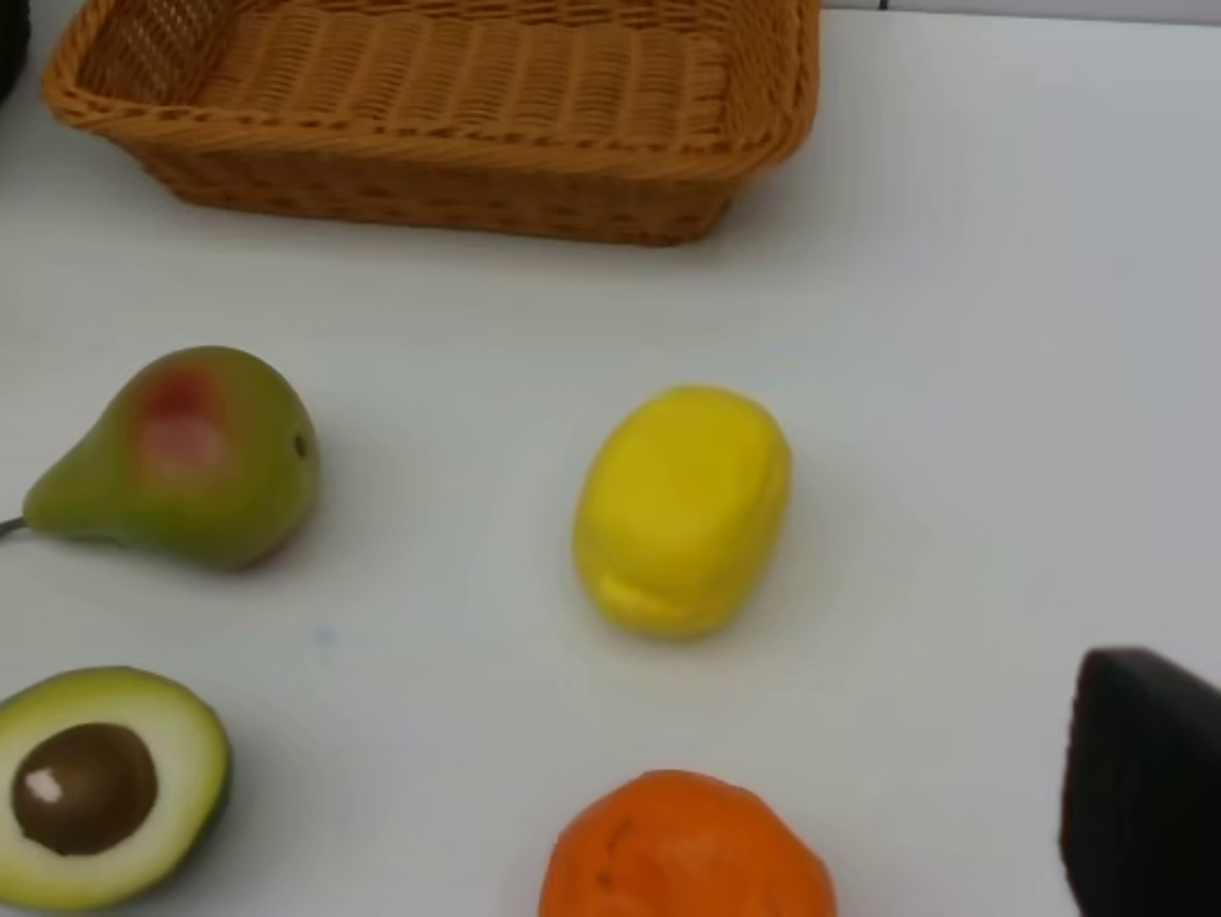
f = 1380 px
**Not the length, the width: how wide is the red-blushed green pear at [180, 464]?**
3.0 inches.

**Before I pick it up, is the yellow toy lemon at [680, 510] wider than 1 inch? Write 1 for yes and 0 for no.**
1

**Depth-wise, the yellow toy lemon at [680, 510] or the round orange at [689, 869]: which comes first?**
The round orange.

**distance from camera to the shallower orange-tan woven wicker basket at [441, 183]?**
21.0 inches.

